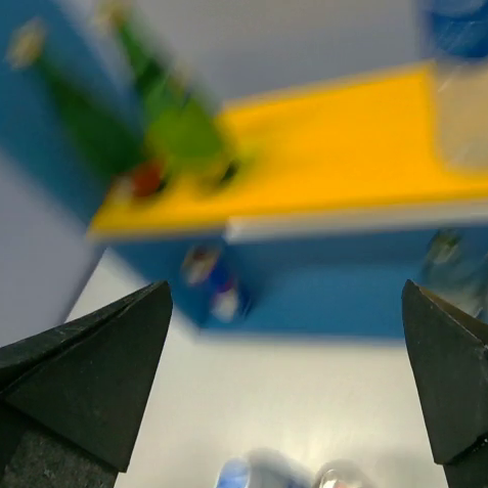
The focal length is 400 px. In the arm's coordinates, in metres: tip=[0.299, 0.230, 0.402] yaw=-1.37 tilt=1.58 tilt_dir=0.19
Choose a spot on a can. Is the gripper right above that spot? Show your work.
Can: at (205, 268)
Going straight down, the gripper lands at: (420, 483)
Gap right in the picture ≈ -0.221 m
Gap up in the picture ≈ 0.243 m
Picture right, in the arm's axes = (cos(yaw), sin(yaw)) = (cos(-1.37), sin(-1.37)) = (0.199, -0.980)
Picture up, in the arm's axes = (-sin(yaw), cos(yaw)) = (0.980, 0.199)
Move = gap right × picture right + gap up × picture up = -0.221 × (0.199, -0.980) + 0.243 × (0.980, 0.199) = (0.194, 0.265) m
New position = tip + move = (0.299, 0.230) + (0.194, 0.265) = (0.493, 0.495) m
Distance to move = √(0.194² + 0.265²) = 0.328 m
Lined up (within 0.02 m)? 0.328 ≥ 0.02, so no
